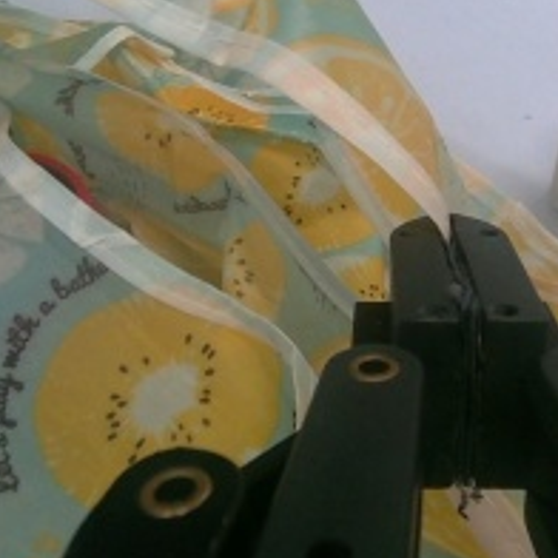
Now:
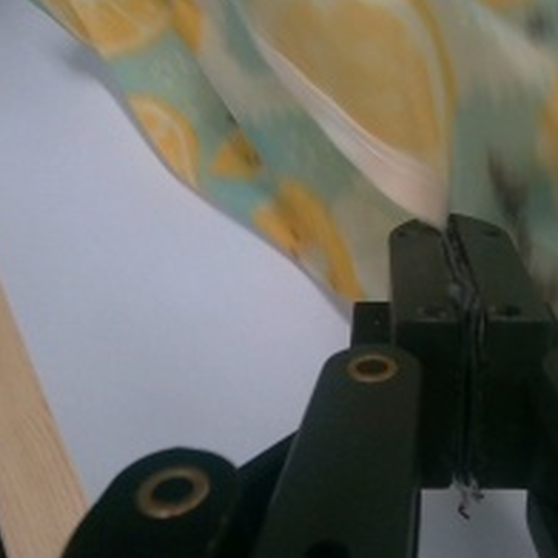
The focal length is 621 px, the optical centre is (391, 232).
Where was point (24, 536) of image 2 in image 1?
out of view
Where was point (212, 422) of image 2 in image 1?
out of view
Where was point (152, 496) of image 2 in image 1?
on the gripper
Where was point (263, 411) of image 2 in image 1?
out of view
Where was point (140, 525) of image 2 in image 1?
on the gripper
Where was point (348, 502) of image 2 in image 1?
on the gripper
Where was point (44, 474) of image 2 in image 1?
out of view
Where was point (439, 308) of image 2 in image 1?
on the gripper
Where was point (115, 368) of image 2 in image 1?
out of view
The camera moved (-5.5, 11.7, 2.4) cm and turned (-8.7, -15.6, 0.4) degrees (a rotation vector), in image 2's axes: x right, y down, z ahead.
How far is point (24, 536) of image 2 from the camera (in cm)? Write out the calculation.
In image 1: out of view, so can't triangulate
Depth by eye ~ 14.3 cm
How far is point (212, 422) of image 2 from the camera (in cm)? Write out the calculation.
In image 1: out of view, so can't triangulate
Depth by eye ~ 14.1 cm
